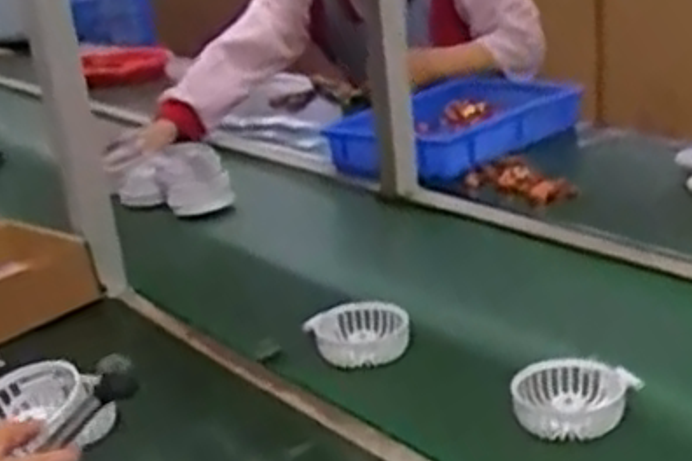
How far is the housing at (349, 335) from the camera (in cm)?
101.0
